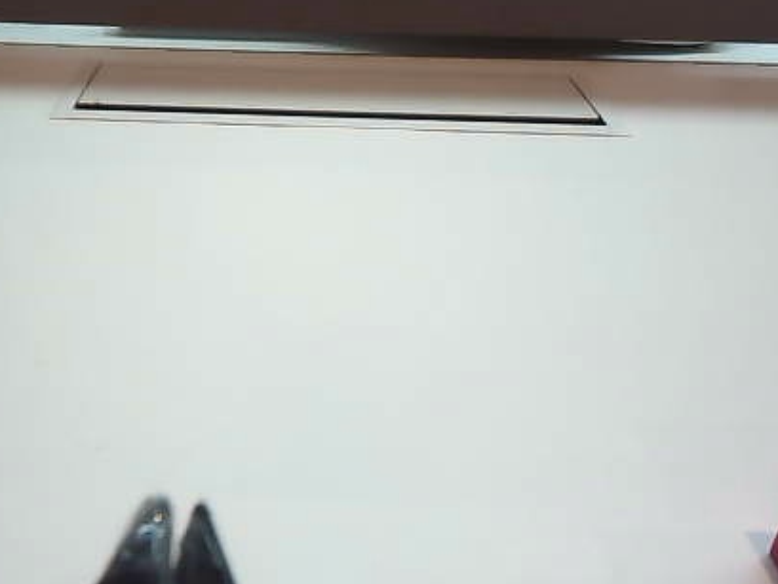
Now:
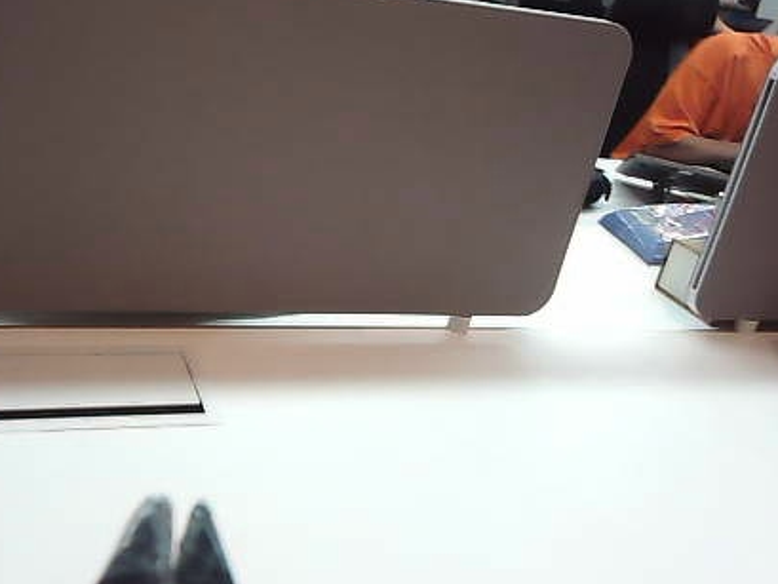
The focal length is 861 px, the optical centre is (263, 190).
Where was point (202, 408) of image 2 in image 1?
[604, 122]
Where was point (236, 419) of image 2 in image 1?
[644, 136]
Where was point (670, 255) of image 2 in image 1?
out of view
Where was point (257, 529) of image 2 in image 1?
[693, 228]
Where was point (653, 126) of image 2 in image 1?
out of view
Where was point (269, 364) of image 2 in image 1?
[686, 92]
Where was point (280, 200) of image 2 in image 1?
out of view
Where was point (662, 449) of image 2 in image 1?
out of view
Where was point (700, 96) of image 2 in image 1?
out of view
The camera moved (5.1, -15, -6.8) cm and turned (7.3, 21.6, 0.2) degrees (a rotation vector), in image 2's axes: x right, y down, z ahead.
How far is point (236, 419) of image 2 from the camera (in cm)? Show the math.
Match in image 1: (644, 136)
Lens distortion: small
With the camera's turn undone = (644, 136) rotated by (-7.3, -21.6, -0.2) degrees = (297, 246)
Shift in y = 246 - 419 = -173 px
Pixels from centre = 246 - 190 = 56 px
Depth = (focal length * move down - pixels from centre * move ahead) / shift = (861 * (-15) - 56 * (-6.8)) / (-173) = (-12915 - (-380.8)) / (-173) = -12534.2 / (-173) = 72.5 cm
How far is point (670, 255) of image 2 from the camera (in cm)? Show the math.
Match in image 1: out of view, so can't triangulate
Depth by eye ~ 118.9 cm
